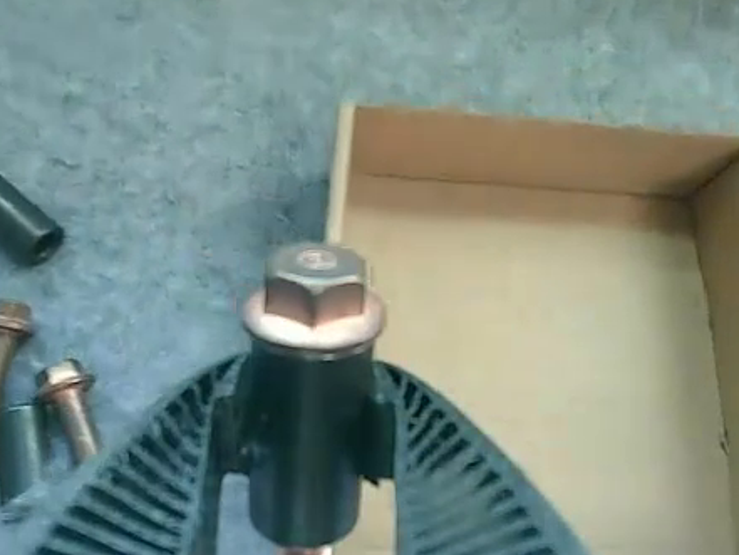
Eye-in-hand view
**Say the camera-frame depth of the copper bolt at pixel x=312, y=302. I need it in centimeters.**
10.3 cm

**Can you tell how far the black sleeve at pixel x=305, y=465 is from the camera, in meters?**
0.113 m

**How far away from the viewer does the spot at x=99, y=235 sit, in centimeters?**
28.3 cm

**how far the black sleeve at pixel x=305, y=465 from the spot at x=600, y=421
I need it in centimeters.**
18.7 cm

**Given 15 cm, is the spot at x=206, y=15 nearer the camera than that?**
No

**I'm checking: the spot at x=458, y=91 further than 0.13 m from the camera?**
Yes

